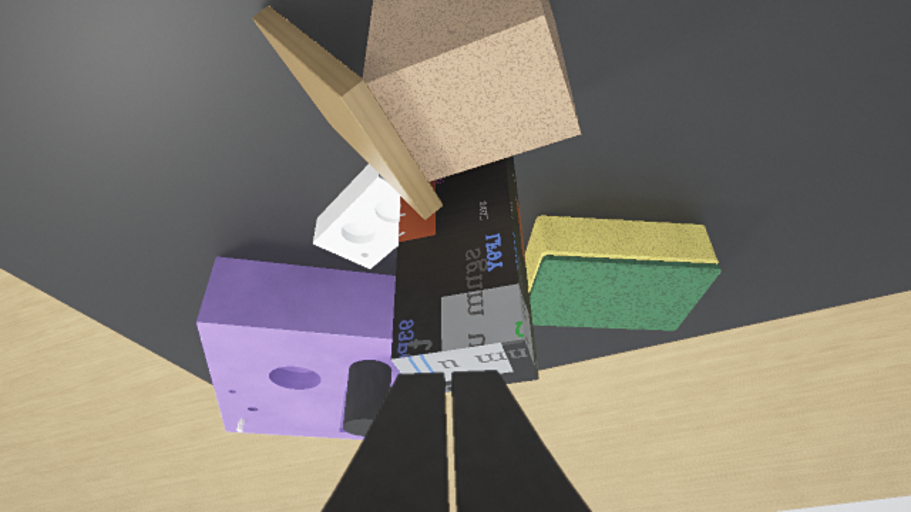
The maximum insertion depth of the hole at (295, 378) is 1.5 centimeters.
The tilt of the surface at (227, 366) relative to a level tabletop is 0°.
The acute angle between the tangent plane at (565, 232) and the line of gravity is 0°.
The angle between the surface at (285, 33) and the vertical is 0°.
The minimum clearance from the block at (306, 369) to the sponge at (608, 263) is 6.9 centimeters.
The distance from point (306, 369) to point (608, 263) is 24.7 centimeters.
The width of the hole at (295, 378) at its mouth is 3.8 centimeters.
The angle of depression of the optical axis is 38°.
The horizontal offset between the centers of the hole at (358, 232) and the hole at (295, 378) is 14.3 centimeters.
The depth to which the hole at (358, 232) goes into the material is 0.7 centimeters.
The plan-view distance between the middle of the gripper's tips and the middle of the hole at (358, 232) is 19.4 centimeters.
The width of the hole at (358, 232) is 2.1 centimeters.
